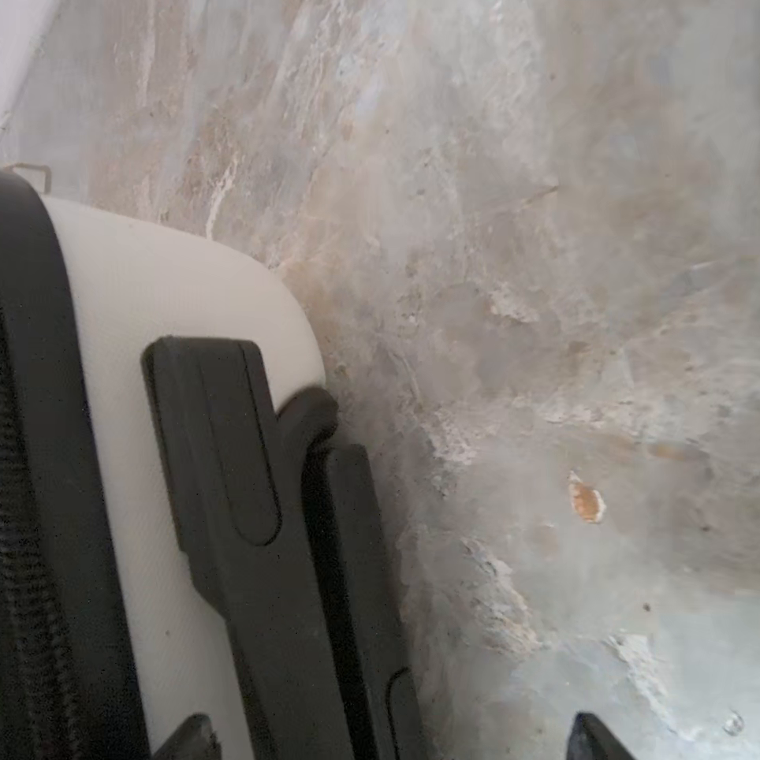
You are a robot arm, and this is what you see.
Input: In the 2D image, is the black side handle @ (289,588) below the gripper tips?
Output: no
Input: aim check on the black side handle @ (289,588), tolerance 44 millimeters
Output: yes
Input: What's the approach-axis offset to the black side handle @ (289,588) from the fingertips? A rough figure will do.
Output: 25 millimeters
